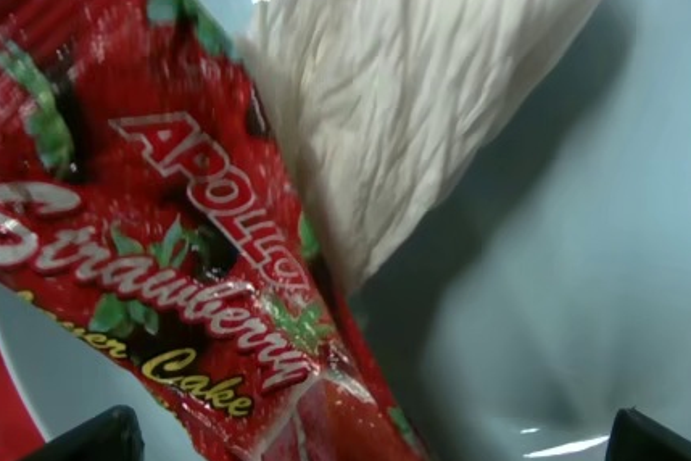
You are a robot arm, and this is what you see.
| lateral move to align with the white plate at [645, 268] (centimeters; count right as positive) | 5.1 |
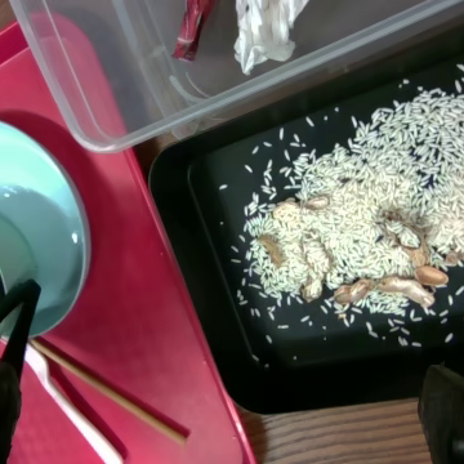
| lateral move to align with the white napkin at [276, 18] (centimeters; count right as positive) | 3.0 |
